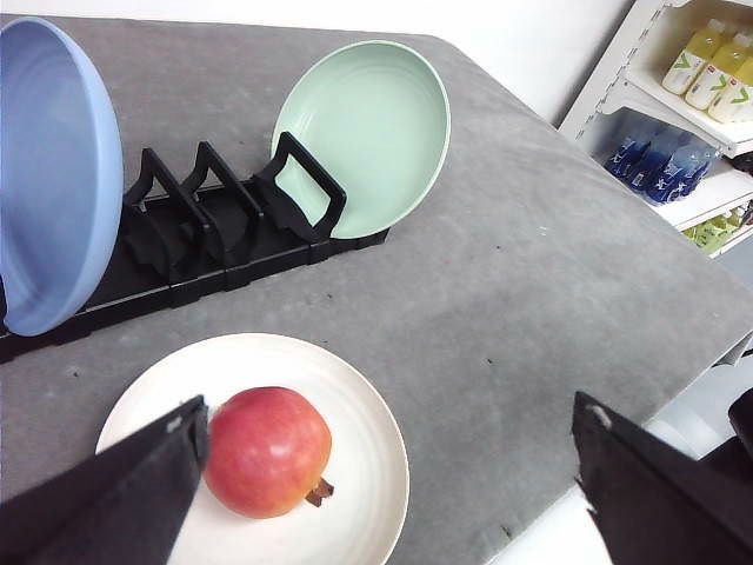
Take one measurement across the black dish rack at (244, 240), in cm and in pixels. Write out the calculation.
Physical span ≈ 13.2 cm
Edge pixels: (147, 149), (195, 300)
Span in the image = √((195 − 147)² + (300 − 149)²) = 158 px
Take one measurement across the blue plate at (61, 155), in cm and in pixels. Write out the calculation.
Physical span ≈ 17.2 cm
Edge pixels: (61, 32), (61, 321)
Span in the image = 321 − 32 = 289 px
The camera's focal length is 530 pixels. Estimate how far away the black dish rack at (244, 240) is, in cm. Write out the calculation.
Depth = focal length × physical span / span in the image = 530 × 13.2 / 158 = 44.3 cm
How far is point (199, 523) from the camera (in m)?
0.336
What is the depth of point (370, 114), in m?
0.563
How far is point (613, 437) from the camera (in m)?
0.105
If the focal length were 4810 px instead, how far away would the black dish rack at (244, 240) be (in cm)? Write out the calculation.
Depth = focal length × physical span / span in the image = 4810 × 13.2 / 158 = 401.8 cm
